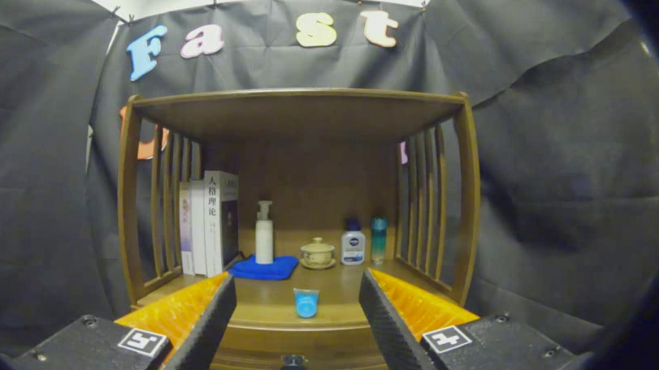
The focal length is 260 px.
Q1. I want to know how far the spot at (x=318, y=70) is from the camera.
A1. That's 1049 millimetres.

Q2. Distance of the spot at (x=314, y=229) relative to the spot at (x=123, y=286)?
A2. That's roughly 1113 millimetres.

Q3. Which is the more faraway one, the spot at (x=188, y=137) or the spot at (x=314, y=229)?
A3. The farther one is the spot at (x=314, y=229).

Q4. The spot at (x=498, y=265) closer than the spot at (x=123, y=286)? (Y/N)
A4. Y

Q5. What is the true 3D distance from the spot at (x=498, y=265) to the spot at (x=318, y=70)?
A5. Straight line: 1198 millimetres.

